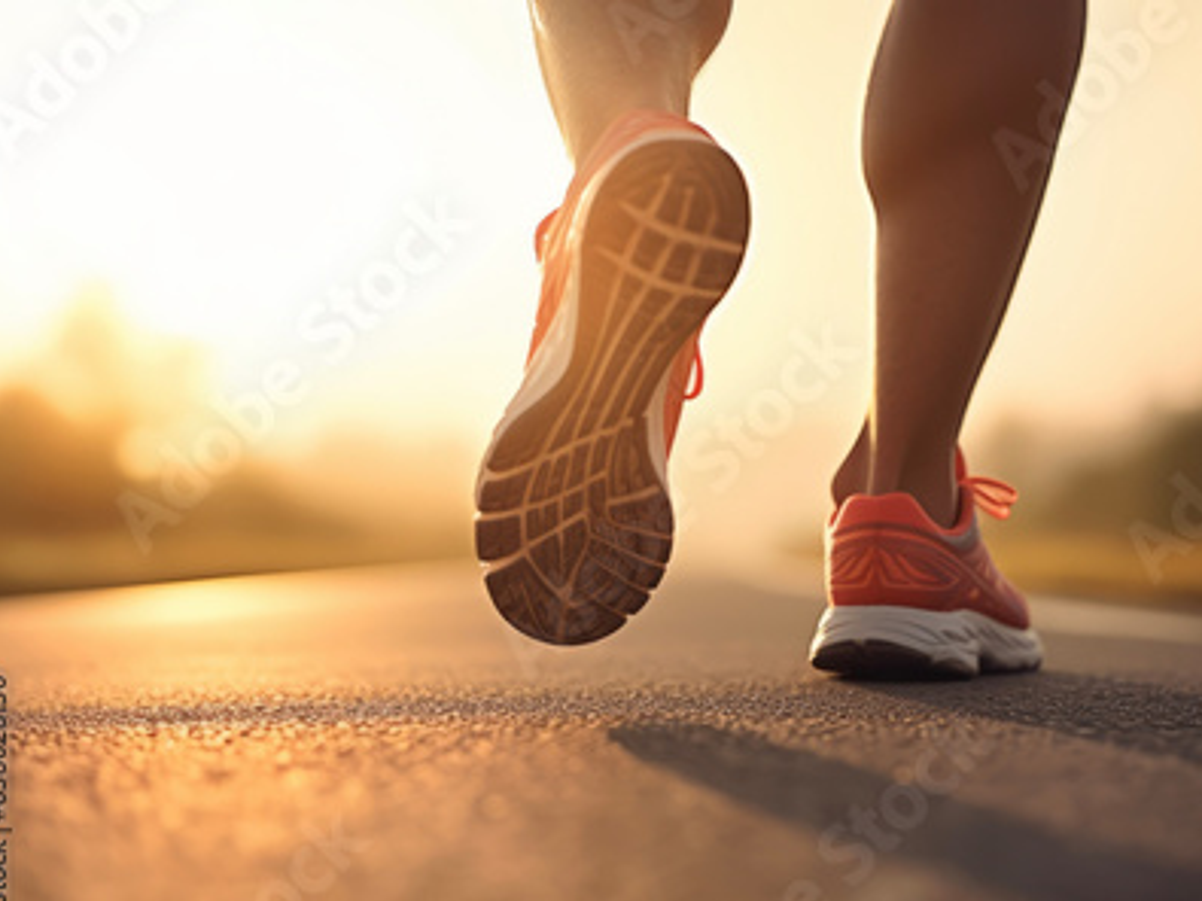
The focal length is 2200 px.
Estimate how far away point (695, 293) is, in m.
1.110
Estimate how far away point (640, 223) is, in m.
1.077
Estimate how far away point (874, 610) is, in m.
1.175
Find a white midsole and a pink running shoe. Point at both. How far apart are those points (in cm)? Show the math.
White midsole: at (567, 330), depth ≈ 109.1 cm
Pink running shoe: at (607, 378), depth ≈ 110.4 cm
Difference across the image ≈ 3.0 cm
Depth difference = 110.4 - 109.1 = 1.3 cm
Distance = √(difference across the image² + depth difference²) = √(3.0² + 1.3²) = 3.3 cm
